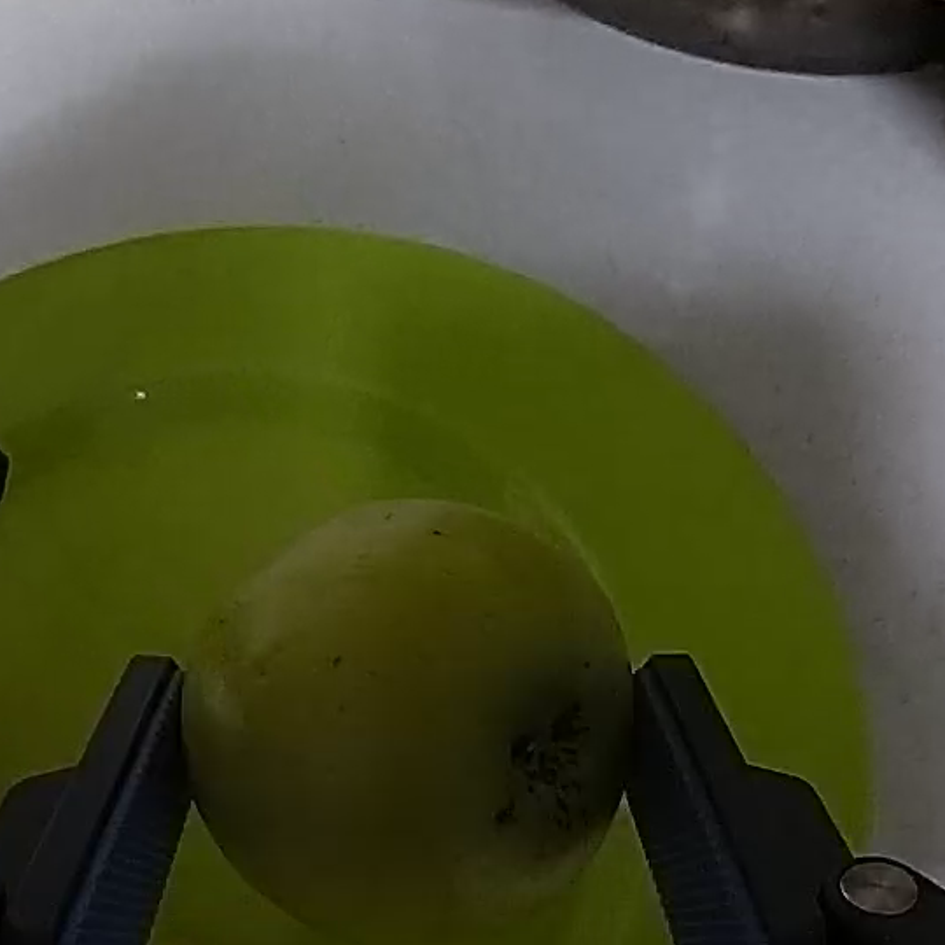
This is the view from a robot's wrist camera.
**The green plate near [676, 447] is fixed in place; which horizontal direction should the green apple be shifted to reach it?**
Right.

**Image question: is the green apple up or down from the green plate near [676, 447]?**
Down.

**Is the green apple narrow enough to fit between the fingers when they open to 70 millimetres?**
Yep.

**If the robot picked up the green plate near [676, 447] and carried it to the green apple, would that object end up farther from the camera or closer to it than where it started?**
Closer.

